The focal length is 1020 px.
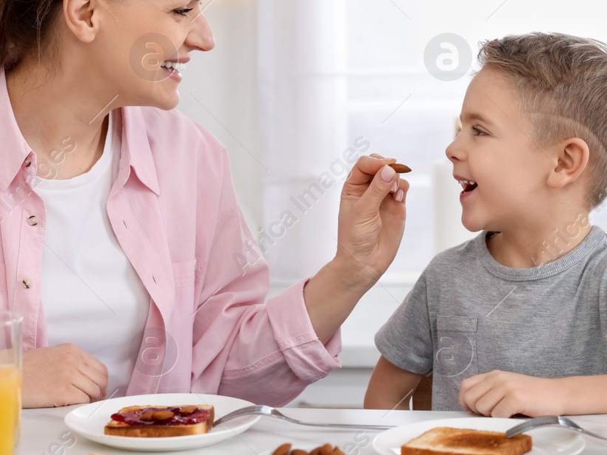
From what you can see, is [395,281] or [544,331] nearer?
[544,331]

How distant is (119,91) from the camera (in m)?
1.58

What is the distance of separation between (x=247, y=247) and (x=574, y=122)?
1.79 ft

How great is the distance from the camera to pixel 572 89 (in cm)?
148

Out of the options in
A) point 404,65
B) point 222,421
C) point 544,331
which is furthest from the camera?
point 404,65

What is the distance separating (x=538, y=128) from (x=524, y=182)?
8cm

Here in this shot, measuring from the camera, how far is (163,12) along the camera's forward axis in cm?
154

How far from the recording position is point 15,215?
56.9 inches

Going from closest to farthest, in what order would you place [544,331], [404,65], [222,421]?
[222,421]
[544,331]
[404,65]

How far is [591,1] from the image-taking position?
2.57 m

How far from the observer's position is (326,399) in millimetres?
2226

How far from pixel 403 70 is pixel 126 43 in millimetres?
1252

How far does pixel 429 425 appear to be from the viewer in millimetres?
1069

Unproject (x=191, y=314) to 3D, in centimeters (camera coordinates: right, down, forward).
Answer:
(-18, 14, 160)

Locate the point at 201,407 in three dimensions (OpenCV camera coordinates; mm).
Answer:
(-113, 200, 1133)

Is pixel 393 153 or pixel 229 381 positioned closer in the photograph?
pixel 229 381

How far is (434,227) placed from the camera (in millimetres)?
2544

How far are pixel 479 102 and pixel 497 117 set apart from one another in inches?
1.5

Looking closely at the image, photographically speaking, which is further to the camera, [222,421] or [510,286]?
[510,286]

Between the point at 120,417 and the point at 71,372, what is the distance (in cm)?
19

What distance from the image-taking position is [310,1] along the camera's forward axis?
2634 mm

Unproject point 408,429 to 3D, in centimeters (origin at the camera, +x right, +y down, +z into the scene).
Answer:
(11, 21, 104)

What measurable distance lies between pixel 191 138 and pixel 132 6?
251mm
